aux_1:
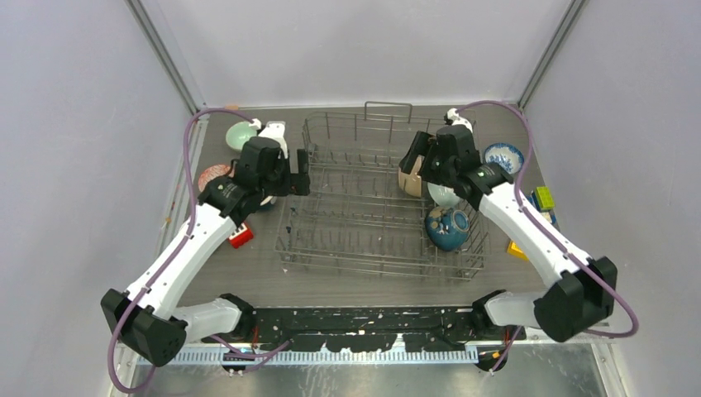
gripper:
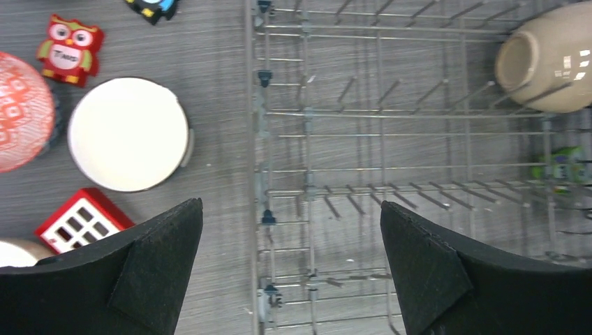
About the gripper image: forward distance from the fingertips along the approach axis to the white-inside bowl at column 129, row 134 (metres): 0.132
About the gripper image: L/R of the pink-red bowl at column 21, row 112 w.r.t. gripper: left
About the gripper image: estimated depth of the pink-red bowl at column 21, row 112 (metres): 0.289
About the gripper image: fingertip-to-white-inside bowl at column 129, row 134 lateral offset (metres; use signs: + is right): -0.160
